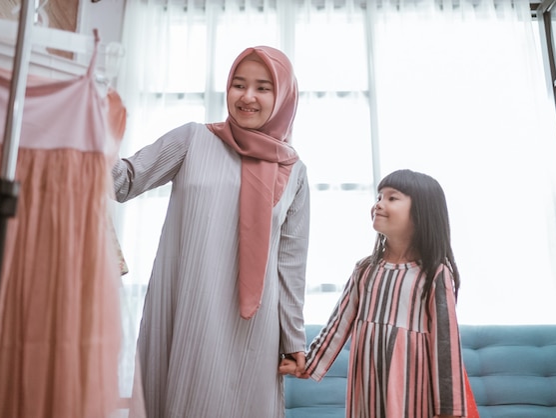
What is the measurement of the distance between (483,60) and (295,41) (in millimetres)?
1108

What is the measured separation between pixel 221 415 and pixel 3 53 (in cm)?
81

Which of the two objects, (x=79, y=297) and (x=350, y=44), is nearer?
(x=79, y=297)

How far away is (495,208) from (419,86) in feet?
2.68

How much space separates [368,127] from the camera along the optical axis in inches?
124

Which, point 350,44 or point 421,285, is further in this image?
point 350,44

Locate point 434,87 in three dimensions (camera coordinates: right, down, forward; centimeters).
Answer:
(91, -71, 320)

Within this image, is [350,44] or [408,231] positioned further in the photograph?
[350,44]

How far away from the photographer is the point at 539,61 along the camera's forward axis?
127 inches

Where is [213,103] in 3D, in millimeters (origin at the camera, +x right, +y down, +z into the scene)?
(-374, -606, 3151)

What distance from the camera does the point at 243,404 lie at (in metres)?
1.20

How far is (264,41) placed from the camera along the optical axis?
3243 mm

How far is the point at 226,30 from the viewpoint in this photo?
327cm

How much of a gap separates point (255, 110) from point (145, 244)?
179cm

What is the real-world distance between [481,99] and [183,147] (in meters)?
2.38

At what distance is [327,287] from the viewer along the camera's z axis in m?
2.93

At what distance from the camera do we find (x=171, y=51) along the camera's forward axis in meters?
3.24

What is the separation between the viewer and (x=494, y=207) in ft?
9.92

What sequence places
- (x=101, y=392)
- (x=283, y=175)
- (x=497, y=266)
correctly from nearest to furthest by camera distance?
(x=101, y=392), (x=283, y=175), (x=497, y=266)

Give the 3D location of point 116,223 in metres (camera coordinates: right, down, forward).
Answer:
(-0.87, 0.08, 2.96)

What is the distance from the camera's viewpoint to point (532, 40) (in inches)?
128

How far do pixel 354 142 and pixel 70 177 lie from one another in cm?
245

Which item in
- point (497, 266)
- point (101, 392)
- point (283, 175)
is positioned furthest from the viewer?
point (497, 266)
